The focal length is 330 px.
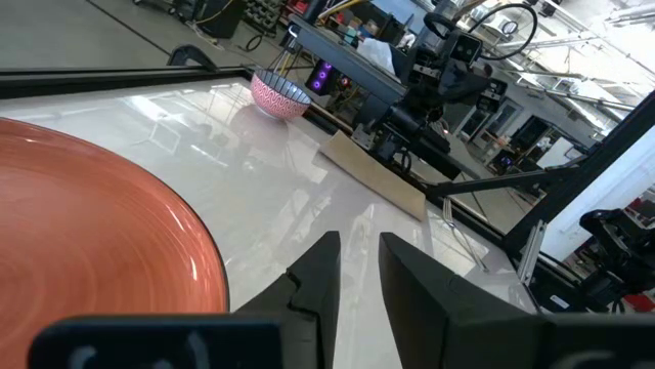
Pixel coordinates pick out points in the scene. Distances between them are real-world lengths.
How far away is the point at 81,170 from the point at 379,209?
1.295 ft

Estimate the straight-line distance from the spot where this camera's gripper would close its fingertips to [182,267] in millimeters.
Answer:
150

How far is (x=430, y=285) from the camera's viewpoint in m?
0.068

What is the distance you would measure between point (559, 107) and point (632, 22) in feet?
3.745

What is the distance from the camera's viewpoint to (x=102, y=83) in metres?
0.378

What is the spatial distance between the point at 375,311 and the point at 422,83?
48.5cm

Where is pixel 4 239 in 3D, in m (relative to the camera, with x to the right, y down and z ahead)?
(-0.168, 0.027, 0.170)

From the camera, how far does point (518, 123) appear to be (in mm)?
3621

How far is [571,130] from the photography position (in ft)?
11.707

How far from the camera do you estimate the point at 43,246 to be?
0.580 feet

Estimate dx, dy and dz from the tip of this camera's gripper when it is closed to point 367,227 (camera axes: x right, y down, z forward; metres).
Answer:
(0.043, 0.036, 0.357)

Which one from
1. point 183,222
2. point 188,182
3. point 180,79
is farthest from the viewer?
point 180,79

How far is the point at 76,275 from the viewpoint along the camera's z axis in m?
0.177

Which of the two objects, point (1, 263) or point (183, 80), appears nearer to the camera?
point (1, 263)

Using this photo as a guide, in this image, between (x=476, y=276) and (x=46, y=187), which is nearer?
(x=46, y=187)

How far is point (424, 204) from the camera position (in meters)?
0.638

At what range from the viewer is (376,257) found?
16.63 inches

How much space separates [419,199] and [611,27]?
4.588 meters

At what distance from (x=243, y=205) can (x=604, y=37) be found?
492.8 centimetres

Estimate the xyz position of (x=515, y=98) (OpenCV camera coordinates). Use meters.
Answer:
(2.138, -1.022, 3.802)

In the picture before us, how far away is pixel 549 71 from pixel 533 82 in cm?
32.4

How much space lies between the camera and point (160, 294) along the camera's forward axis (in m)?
0.192

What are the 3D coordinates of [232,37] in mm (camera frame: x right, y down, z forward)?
(-952, -1464, 3219)

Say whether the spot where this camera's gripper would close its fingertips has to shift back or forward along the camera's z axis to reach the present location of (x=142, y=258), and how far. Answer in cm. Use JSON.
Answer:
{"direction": "forward", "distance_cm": 9.3}

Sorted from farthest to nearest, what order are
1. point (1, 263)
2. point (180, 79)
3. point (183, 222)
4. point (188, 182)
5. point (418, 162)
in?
point (418, 162) > point (180, 79) > point (188, 182) > point (183, 222) > point (1, 263)

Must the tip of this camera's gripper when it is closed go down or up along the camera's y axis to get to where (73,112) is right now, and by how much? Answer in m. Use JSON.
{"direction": "up", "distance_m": 0.094}
